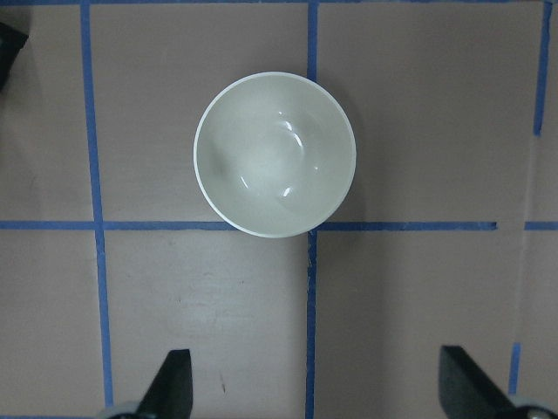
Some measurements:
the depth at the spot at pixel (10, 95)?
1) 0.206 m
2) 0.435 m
2
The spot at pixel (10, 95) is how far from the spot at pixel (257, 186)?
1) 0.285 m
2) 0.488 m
1
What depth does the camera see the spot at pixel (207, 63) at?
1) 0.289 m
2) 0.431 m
2
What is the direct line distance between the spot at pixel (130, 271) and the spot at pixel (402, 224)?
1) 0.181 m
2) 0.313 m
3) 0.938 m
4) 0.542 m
2
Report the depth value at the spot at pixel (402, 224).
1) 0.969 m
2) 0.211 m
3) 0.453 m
3
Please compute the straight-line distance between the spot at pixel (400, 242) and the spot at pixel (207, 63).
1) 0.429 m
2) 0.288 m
2
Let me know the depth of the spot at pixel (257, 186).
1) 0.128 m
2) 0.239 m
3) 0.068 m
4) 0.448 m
4
